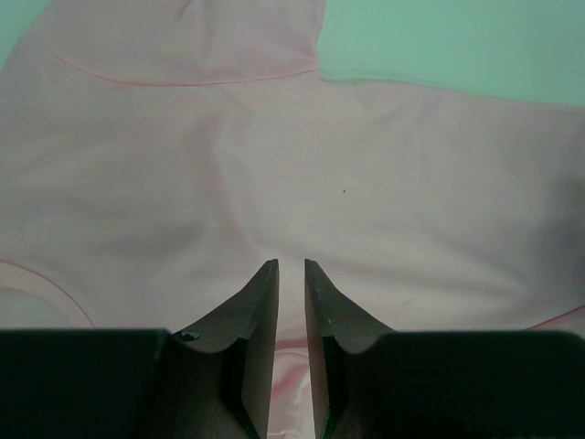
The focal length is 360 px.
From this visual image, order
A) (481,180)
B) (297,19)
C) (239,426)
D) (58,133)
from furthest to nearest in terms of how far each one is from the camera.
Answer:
(481,180)
(297,19)
(58,133)
(239,426)

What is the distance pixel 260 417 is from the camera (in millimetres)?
79

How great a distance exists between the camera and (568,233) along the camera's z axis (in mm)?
336

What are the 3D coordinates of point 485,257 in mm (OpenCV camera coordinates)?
(165, 28, 307)

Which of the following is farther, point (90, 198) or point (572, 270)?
point (572, 270)

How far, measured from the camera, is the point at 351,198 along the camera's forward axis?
26.9 centimetres

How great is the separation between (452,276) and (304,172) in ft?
0.499

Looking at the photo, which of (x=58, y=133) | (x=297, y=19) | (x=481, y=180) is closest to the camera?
(x=58, y=133)

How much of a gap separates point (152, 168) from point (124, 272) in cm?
6.8

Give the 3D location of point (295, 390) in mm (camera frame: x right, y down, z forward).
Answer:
(1, 120, 259)

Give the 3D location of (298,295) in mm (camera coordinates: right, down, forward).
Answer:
(3, 51, 257)

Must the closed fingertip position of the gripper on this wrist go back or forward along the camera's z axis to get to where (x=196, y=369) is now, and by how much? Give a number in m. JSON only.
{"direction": "back", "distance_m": 0.108}

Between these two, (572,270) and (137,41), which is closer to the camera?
(137,41)

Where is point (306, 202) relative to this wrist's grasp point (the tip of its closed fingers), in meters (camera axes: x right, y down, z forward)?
(0.011, -0.033, 0.110)

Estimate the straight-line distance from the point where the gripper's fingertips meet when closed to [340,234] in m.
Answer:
0.123

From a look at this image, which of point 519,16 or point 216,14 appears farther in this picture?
point 519,16

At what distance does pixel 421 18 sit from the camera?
28.8 centimetres

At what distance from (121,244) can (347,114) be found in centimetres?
18.2

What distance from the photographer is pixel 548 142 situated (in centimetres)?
32.7

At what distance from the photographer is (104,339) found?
0.107ft

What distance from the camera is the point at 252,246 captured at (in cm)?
24.8

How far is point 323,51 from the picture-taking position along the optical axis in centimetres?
26.4

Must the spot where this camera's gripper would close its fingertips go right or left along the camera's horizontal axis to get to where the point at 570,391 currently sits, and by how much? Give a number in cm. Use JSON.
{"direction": "right", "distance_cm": 2.5}

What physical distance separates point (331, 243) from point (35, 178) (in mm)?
194

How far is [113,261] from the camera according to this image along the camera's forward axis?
0.224m

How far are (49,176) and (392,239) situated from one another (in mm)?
236

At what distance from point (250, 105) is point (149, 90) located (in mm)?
66
